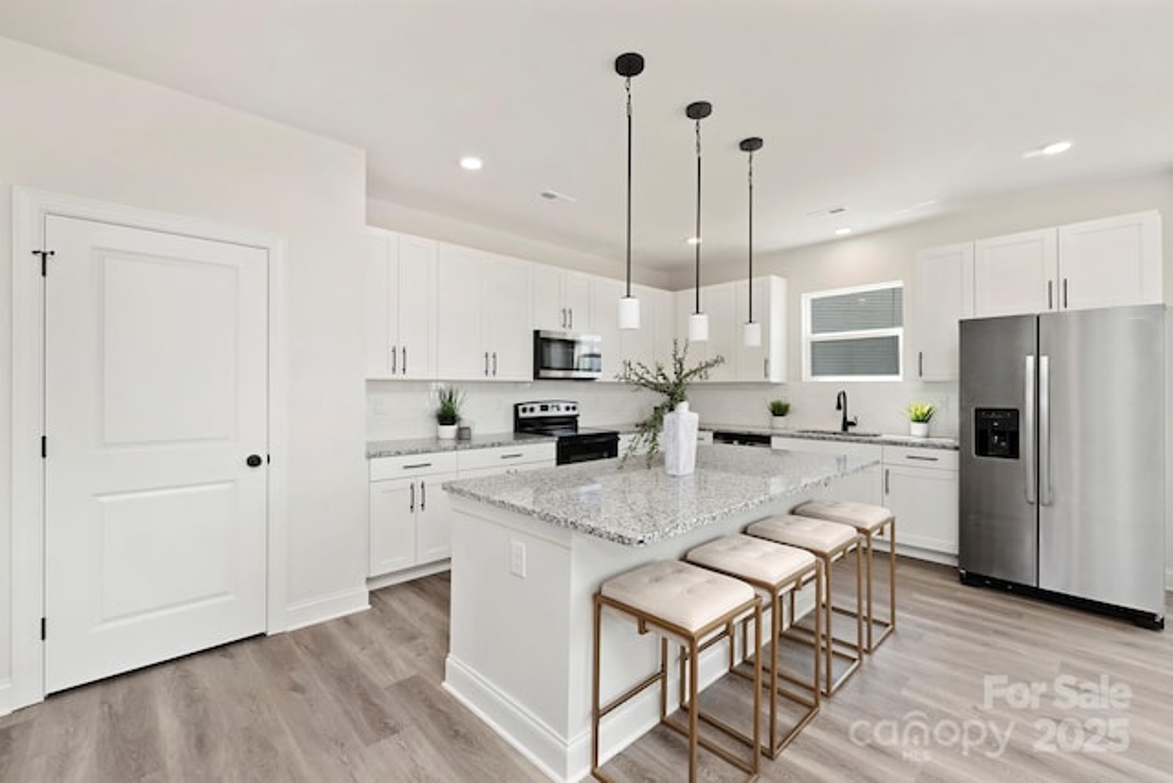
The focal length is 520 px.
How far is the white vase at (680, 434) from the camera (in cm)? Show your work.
Edge pixels: (680, 401), (680, 476)
Physical size ≈ 36.0 cm
Size in pixels = 476 - 401 = 75 px
Distance from the camera = focal length × physical size / size in pixels = 520 × 36.0 / 75 = 249.6 cm
